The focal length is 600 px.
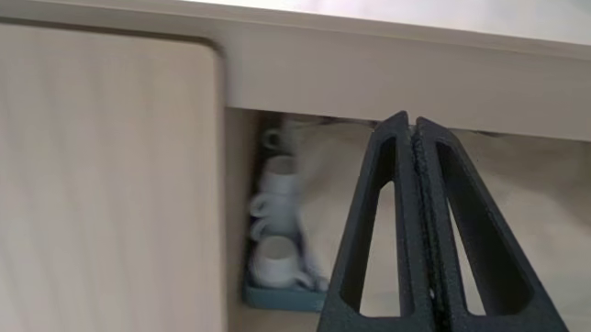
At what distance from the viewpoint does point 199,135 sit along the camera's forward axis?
59.9cm

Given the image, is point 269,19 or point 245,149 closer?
point 269,19

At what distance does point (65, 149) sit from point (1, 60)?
0.10 m

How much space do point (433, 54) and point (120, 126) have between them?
0.30 m

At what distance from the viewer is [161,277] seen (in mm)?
718

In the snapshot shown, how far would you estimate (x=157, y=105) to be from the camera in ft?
1.91

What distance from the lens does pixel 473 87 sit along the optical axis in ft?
1.82

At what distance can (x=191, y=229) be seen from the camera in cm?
67.2

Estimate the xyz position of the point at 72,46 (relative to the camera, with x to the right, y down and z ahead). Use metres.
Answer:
(-0.193, -0.106, 0.553)

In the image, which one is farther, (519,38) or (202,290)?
(202,290)

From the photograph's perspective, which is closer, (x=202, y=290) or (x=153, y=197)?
(x=153, y=197)

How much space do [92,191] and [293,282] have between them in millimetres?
335

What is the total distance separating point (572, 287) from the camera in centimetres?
80.8

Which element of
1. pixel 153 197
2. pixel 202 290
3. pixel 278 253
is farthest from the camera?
pixel 278 253

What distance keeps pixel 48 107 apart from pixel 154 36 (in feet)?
0.43

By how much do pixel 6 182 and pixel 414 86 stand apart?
425mm

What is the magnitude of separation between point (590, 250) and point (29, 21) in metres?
0.72

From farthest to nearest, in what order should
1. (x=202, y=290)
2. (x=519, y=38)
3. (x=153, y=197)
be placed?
(x=202, y=290)
(x=153, y=197)
(x=519, y=38)

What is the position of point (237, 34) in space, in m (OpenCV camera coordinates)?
(-0.049, -0.118, 0.545)

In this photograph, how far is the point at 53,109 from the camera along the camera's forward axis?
59.4 cm

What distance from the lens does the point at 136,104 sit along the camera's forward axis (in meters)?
0.58

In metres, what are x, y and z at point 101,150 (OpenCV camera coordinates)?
(-0.188, -0.016, 0.618)

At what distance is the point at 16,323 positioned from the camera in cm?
78.2
